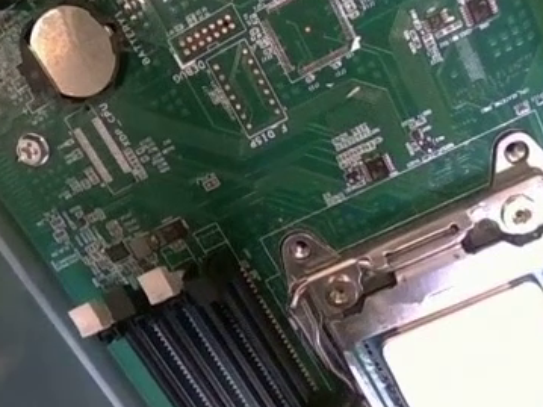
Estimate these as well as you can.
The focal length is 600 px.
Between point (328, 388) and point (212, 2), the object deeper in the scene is point (328, 388).
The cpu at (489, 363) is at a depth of 14.6cm.
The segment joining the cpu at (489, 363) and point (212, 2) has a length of 10.9cm.
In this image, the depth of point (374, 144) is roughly 13.9cm.
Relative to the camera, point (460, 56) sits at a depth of 13.1cm.
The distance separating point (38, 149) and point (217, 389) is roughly 7.9cm.
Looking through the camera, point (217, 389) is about 16.4cm away.
